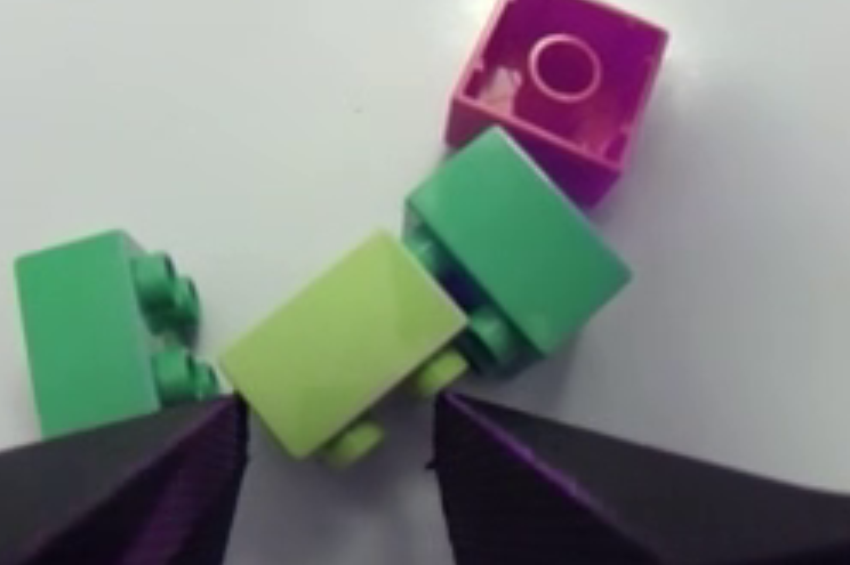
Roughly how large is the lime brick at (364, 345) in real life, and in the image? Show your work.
True size ≈ 3.1 cm
Edges: (266, 422), (439, 288)
Size in the image = √((439 - 266)² + (422 - 288)²) = 219 px
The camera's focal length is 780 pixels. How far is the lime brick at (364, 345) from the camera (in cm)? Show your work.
Depth = focal length · true size / size in the image = 780 · 3.1 / 219 = 11.0 cm
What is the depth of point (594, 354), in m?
0.135
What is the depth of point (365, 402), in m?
0.104
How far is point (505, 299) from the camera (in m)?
0.107
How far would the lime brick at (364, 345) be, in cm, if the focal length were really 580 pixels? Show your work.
Depth = focal length · true size / size in the image = 580 · 3.1 / 219 = 8.2 cm
